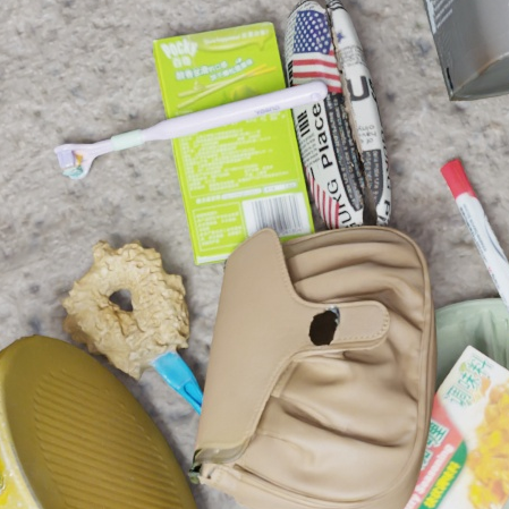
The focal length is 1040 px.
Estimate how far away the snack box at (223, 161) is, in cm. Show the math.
Edges: (177, 36), (222, 262)
True span across the line of sight ≈ 16.0 cm
Span in the image = √((222 − 177)² + (262 − 36)²) = 230 px
Distance = focal length × true span ÷ span in the image = 1040 × 16.0 ÷ 230 = 72.3 cm
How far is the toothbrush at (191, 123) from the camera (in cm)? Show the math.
Edges: (58, 163), (327, 94)
True span across the line of sight ≈ 18.5 cm
Span in the image = √((327 − 58)² + (163 − 94)²) = 278 px
Distance = focal length × true span ÷ span in the image = 1040 × 18.5 ÷ 278 = 69.2 cm
